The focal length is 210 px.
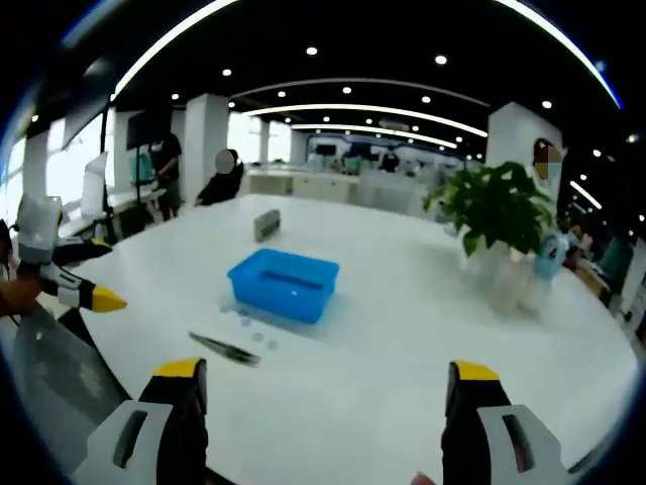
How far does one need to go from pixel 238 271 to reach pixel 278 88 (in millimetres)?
4464

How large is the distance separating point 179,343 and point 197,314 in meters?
0.068

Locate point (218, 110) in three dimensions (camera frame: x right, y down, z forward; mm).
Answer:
(-1867, -2541, 2733)

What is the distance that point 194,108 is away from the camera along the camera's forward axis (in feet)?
8.161

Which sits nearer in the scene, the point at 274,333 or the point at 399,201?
the point at 274,333

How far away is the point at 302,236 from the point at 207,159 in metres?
3.461

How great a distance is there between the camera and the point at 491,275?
0.497 meters

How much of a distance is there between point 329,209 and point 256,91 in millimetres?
3772

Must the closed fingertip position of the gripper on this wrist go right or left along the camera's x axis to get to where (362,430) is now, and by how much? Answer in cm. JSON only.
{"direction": "right", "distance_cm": 3.5}

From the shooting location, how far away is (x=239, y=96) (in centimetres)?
311.2

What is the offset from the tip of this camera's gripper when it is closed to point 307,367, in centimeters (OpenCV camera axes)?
(-2.8, 8.0, 12.2)

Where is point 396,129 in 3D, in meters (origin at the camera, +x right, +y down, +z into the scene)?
(1.712, -3.084, 4.344)

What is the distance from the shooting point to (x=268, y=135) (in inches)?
196.44

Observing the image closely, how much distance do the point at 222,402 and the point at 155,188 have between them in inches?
93.31

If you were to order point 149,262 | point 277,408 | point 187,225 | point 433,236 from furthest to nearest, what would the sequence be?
point 433,236
point 187,225
point 149,262
point 277,408

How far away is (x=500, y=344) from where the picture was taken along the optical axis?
273mm

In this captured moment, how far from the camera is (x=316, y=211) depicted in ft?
3.111

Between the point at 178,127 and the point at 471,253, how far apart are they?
16.396 feet

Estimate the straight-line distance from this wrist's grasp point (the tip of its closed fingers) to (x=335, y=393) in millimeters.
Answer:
133

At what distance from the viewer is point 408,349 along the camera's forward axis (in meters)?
0.282

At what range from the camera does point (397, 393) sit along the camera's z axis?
214 mm

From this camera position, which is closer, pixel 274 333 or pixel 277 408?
pixel 277 408

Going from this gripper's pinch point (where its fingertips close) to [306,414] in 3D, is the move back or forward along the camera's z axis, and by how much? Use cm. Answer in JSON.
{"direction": "forward", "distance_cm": 6.0}

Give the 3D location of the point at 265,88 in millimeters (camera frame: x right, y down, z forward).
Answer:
(-1088, -3059, 2888)

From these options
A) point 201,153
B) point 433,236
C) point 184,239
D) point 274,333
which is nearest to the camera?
point 274,333

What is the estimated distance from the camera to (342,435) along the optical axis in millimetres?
164
